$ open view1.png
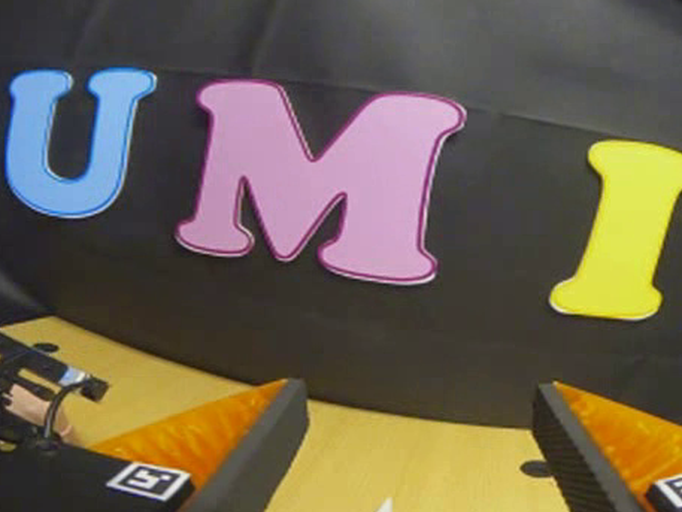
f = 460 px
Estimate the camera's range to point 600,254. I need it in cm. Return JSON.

{"value_cm": 55.0}

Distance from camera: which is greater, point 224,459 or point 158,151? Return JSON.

{"value": "point 158,151"}

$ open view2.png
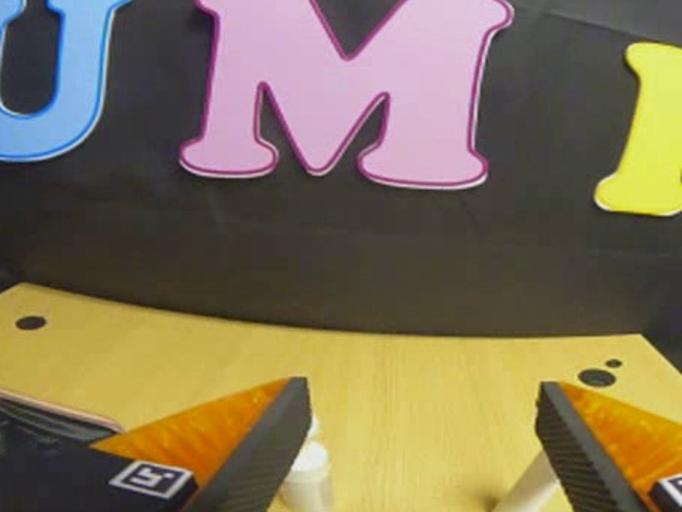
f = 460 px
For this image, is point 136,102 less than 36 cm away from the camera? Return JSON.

{"value": false}

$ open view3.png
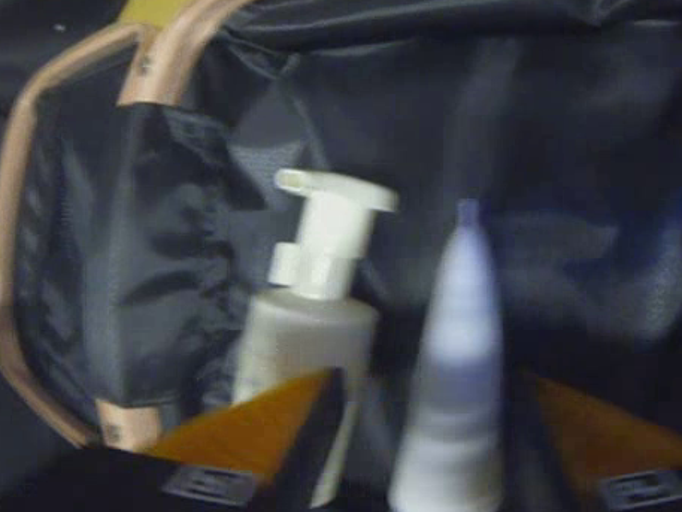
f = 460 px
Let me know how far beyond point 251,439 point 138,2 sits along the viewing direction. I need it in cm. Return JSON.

{"value_cm": 38.7}

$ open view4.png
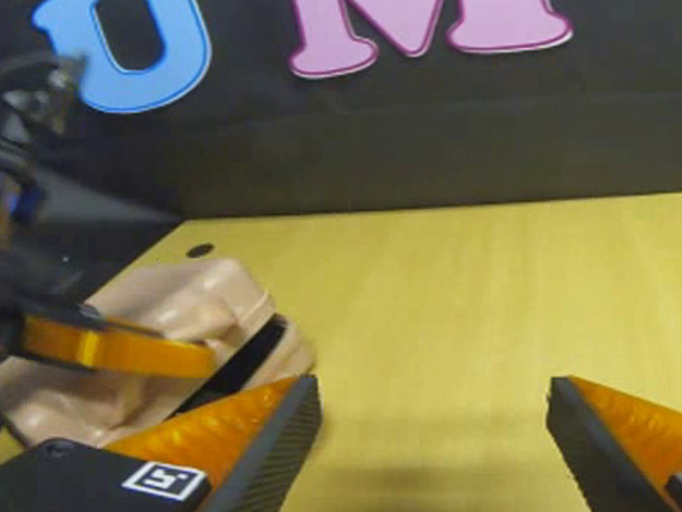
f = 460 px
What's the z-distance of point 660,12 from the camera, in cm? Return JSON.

{"value_cm": 40.1}

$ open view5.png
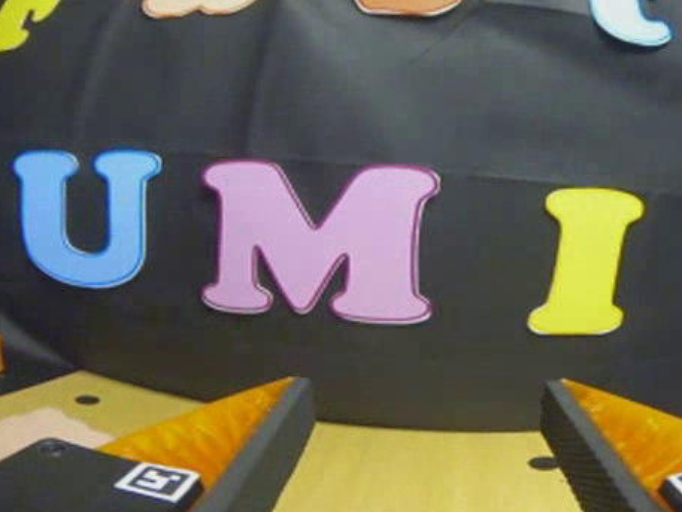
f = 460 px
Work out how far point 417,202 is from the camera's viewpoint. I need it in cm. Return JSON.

{"value_cm": 69.4}

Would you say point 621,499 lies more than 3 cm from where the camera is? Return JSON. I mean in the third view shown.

{"value": true}

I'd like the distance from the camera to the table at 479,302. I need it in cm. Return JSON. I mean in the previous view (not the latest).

{"value_cm": 53.8}

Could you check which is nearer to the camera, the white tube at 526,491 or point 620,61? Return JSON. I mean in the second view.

{"value": "white tube at 526,491"}

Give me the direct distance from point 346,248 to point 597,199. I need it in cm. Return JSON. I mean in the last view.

{"value_cm": 42.1}

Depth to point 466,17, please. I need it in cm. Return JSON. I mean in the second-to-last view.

{"value_cm": 50.1}

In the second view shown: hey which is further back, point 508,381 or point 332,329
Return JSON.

{"value": "point 332,329"}

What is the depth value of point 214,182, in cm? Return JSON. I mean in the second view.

{"value_cm": 58.9}

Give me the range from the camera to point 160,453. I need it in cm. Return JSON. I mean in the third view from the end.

{"value_cm": 9.8}

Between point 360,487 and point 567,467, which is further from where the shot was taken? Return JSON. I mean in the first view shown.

{"value": "point 360,487"}

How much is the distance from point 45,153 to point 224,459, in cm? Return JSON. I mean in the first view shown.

{"value_cm": 87.8}

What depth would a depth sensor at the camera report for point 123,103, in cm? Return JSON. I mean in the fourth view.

{"value_cm": 69.7}

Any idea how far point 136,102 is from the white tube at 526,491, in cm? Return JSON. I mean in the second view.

{"value_cm": 67.6}

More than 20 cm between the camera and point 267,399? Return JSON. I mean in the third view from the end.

{"value": false}

